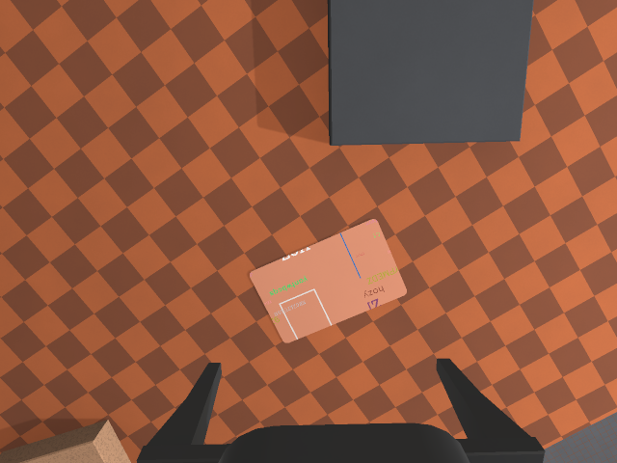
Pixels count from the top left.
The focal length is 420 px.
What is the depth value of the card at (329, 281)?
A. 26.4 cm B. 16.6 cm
A

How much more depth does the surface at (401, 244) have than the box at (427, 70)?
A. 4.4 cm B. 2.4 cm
A

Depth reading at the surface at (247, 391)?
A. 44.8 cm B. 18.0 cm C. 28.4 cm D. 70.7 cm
C

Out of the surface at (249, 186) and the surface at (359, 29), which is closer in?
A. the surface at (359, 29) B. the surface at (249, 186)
A

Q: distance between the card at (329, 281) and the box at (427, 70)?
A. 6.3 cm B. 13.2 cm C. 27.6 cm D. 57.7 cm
B

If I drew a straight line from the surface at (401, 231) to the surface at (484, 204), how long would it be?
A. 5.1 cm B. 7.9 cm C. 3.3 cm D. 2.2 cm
A

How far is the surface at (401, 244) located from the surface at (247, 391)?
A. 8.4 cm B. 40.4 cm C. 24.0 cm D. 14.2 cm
D

